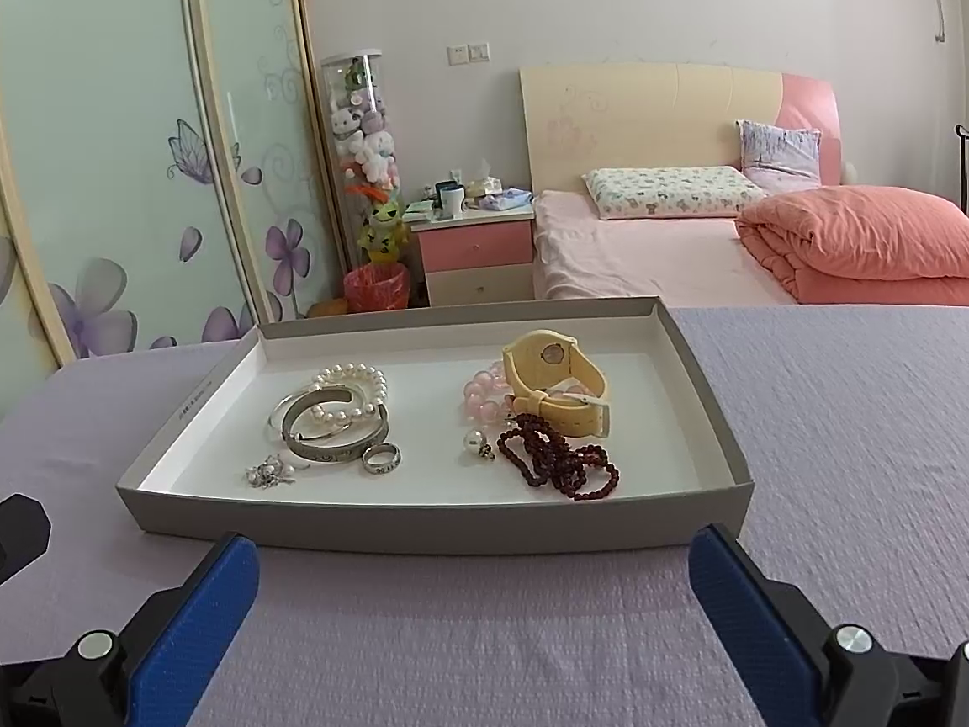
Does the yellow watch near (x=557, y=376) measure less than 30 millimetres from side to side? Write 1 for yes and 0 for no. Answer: 0
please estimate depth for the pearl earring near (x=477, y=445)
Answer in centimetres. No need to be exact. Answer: Depth: 29 centimetres.
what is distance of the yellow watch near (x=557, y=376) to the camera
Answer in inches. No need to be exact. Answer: Looks like 13 inches.
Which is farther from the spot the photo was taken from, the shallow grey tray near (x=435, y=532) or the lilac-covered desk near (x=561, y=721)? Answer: Probably the shallow grey tray.
